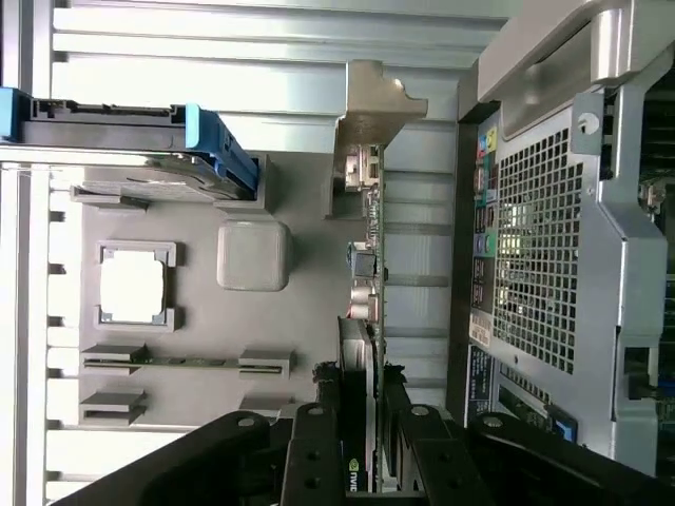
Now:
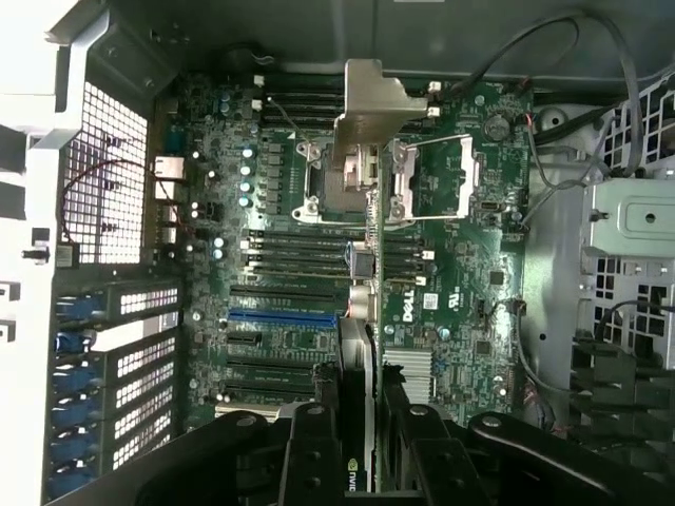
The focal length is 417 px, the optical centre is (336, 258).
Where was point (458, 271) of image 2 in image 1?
out of view
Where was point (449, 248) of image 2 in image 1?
out of view
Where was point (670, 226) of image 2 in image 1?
out of view
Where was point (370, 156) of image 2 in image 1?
moved
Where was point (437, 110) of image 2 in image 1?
out of view
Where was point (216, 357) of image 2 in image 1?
hidden
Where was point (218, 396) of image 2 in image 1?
hidden
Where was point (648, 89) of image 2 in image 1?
out of view
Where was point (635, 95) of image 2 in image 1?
out of view
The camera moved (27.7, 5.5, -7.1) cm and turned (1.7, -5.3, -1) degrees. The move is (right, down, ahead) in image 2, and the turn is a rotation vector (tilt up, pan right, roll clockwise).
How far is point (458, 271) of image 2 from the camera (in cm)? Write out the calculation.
In image 1: out of view, so can't triangulate
Depth: about 34.4 cm
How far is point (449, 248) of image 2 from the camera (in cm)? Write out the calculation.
In image 1: out of view, so can't triangulate
Depth: about 34.4 cm
